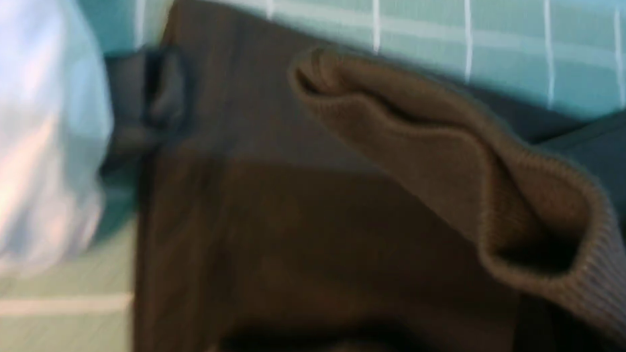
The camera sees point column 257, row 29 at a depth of 22.7cm.
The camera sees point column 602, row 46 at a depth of 29.9cm.
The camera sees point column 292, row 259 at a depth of 23.2cm.
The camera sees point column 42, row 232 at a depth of 17.4cm.
